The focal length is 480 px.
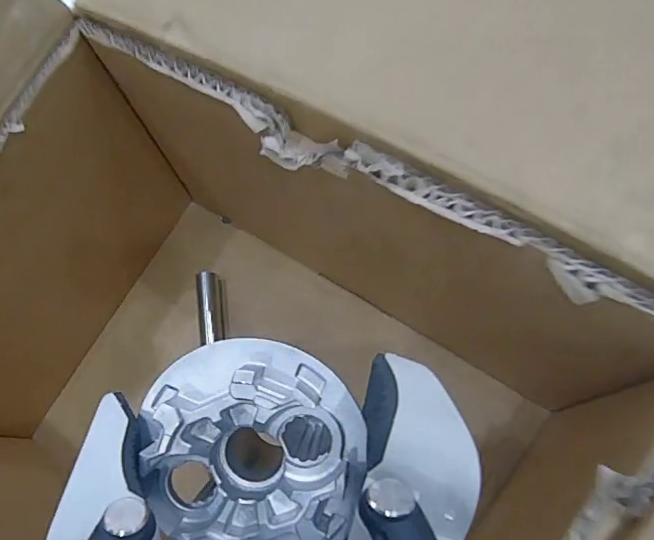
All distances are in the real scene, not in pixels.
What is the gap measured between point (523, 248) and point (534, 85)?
5.6 cm

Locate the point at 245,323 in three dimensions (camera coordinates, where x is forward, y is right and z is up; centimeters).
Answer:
(34.1, -5.9, -4.1)

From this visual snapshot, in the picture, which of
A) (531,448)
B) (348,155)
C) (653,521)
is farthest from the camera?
(531,448)

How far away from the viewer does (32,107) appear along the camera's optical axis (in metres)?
0.237

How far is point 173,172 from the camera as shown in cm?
34.9

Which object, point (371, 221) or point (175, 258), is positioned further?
point (175, 258)

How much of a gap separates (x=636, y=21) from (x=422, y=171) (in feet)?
0.275

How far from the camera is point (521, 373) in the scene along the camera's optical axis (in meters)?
0.273

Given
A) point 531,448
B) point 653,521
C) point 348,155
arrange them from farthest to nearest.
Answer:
point 531,448, point 348,155, point 653,521

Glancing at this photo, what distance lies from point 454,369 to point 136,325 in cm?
22.7

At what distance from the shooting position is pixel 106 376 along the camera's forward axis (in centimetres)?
33.7

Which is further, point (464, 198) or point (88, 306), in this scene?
point (88, 306)

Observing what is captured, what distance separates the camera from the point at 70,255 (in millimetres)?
295

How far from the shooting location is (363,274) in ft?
0.960

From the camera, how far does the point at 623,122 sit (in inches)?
6.87

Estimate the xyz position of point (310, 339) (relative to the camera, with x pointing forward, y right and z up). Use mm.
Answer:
(331, -13, -51)

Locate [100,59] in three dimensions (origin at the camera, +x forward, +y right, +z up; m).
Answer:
(0.258, -0.116, 0.106)

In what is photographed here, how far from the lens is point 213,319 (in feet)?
1.092

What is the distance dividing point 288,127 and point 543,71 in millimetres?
94

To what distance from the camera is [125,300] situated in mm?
358

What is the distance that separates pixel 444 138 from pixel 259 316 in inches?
7.76

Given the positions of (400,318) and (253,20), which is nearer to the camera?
(253,20)

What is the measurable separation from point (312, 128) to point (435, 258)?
2.96 inches
